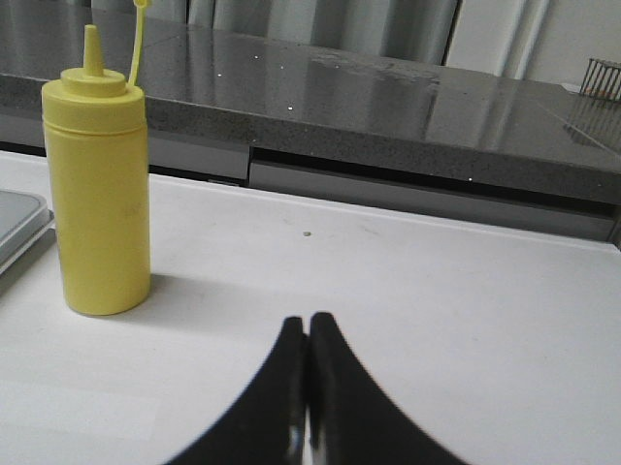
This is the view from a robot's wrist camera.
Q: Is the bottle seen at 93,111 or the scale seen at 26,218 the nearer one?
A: bottle
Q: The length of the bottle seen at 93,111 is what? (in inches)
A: 7.8
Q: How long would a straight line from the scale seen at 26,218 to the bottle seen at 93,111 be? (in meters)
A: 0.160
